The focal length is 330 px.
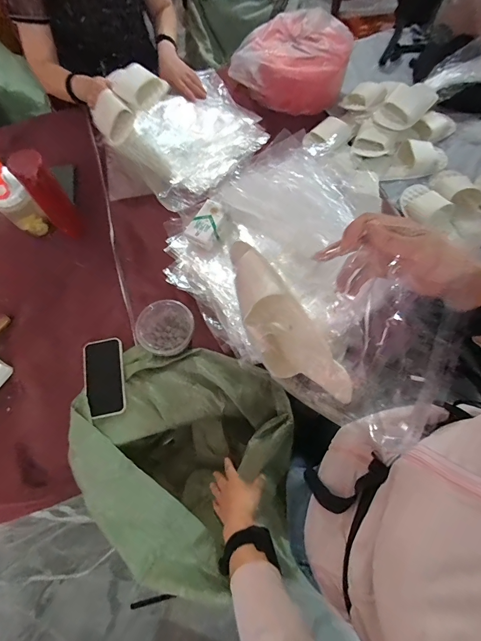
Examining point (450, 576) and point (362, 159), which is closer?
point (450, 576)

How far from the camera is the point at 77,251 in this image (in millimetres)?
789

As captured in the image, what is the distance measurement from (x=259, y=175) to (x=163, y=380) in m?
0.511

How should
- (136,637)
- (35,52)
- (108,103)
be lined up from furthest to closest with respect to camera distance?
(136,637) → (35,52) → (108,103)

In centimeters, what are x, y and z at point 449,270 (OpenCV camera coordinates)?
(20.3, -4.9, 32.6)

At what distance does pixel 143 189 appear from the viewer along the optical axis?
2.749ft

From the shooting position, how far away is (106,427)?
66.3 cm

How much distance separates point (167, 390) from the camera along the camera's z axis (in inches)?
27.28

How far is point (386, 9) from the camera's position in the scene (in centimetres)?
126.2

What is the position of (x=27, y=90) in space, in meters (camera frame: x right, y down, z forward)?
(-0.975, -1.053, 1.485)

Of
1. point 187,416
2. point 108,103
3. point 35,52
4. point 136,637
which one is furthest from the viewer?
point 136,637

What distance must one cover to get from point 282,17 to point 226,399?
3.424 ft

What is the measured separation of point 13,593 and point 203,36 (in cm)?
201.3

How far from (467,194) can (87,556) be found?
60.84 inches

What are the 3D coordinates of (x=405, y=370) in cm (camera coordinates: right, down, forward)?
(20.1, 6.1, 41.4)

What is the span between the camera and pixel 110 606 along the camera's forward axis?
3.571 feet

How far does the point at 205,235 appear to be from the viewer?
750mm

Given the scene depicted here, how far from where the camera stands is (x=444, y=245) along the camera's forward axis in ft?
1.085

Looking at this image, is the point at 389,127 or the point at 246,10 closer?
the point at 389,127

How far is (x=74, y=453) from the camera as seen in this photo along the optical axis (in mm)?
644

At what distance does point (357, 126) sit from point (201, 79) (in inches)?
18.79

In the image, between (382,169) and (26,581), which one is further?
(26,581)

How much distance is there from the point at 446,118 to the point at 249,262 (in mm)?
837
